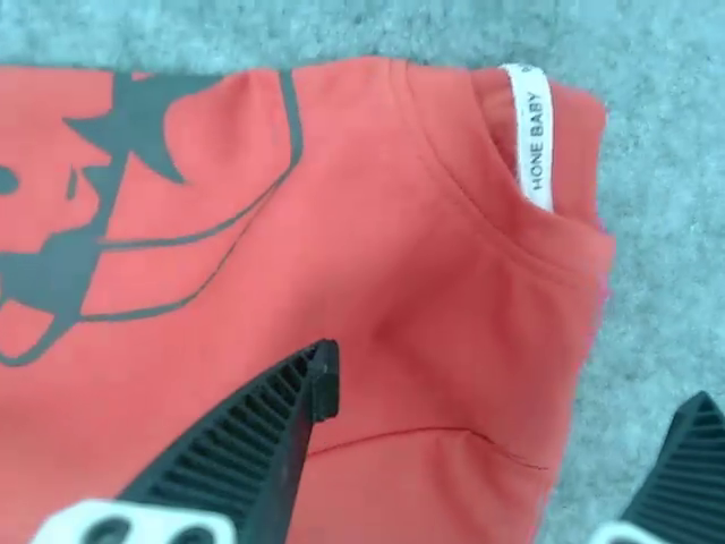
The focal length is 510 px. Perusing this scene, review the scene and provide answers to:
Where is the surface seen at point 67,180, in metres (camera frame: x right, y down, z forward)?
(-0.086, -0.026, 0.143)

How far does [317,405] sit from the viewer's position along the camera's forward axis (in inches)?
4.61

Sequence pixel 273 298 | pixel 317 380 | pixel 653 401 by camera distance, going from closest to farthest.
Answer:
1. pixel 317 380
2. pixel 273 298
3. pixel 653 401

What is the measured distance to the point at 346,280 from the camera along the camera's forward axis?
0.145m

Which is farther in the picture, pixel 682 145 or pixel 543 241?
pixel 682 145

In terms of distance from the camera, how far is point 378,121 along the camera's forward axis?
149 millimetres

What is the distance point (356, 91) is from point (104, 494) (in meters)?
0.136

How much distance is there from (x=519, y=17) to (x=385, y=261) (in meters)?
0.100

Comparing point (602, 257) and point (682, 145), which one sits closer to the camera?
point (602, 257)

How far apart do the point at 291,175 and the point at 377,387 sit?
0.223 ft

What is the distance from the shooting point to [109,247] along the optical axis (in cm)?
14.2

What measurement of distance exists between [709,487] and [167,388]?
12.9cm

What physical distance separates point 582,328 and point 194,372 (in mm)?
116

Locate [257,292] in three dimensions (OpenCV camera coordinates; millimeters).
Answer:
(-32, 6, 143)

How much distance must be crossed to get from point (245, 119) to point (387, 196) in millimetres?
49

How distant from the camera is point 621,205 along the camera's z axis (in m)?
0.182

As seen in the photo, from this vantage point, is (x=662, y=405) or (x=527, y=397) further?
(x=662, y=405)

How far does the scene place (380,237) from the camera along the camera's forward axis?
0.149 m

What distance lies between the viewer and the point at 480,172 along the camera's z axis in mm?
146

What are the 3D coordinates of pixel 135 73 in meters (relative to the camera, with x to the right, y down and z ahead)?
(-0.071, -0.060, 0.153)

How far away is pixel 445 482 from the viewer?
0.155 m

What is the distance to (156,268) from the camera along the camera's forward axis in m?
0.143

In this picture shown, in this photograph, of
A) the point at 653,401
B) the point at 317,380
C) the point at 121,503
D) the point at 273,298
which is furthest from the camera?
the point at 653,401
